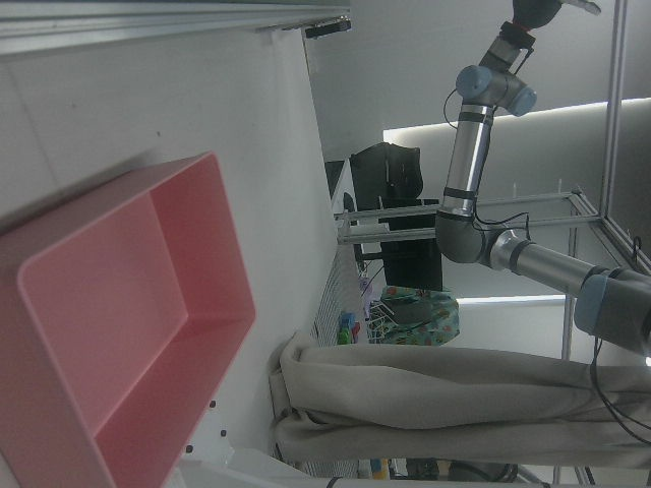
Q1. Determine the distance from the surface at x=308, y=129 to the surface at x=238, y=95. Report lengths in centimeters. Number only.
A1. 55.5

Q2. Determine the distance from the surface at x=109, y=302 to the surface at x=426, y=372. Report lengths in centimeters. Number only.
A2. 67.6

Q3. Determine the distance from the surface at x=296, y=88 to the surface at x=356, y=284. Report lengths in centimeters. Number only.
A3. 98.9

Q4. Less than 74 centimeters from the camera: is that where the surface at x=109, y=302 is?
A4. Yes.

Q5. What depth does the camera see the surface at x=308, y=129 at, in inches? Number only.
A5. 57.4

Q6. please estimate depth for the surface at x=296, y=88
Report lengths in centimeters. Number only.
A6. 135.7

